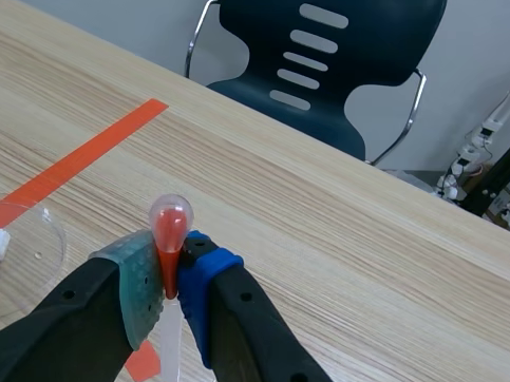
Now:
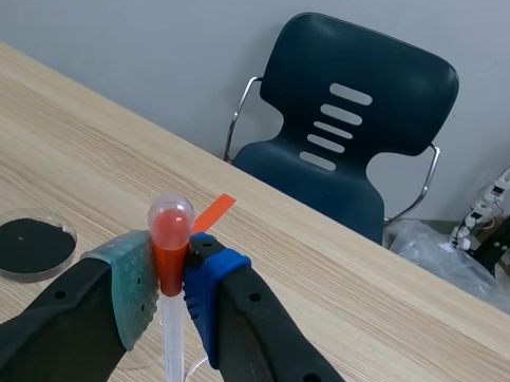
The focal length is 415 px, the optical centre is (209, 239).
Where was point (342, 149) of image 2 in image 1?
[317, 84]
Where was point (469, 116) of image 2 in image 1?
[455, 49]
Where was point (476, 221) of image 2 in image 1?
[463, 168]
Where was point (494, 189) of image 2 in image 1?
[482, 131]
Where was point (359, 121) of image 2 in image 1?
[334, 49]
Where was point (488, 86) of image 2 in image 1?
[477, 10]
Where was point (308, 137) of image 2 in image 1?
[278, 73]
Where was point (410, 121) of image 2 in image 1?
[392, 44]
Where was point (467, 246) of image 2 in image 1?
[454, 195]
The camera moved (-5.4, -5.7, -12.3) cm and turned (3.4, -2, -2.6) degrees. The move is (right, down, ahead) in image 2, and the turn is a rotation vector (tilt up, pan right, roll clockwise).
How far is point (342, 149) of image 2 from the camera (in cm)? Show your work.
In image 1: (317, 84)
Lens distortion: small
With the camera's turn undone = (317, 84) rotated by (-3.4, 2, 2.6) degrees = (337, 115)
Shift in y = 115 − 149 = -34 px
Pixels from centre = 115 − 239 = -124 px
Depth = (focal length × move down − pixels from centre × move ahead) ÷ shift = (415 × (-5.7) − (-124) × (-12.3)) ÷ (-34) = (-2365.5 − 1525.2) ÷ (-34) = -3890.7 ÷ (-34) = 114.4 cm
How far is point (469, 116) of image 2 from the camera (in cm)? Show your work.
In image 1: (455, 49)
Lens distortion: too large to triangulate
Estimated depth ≈ 134.6 cm
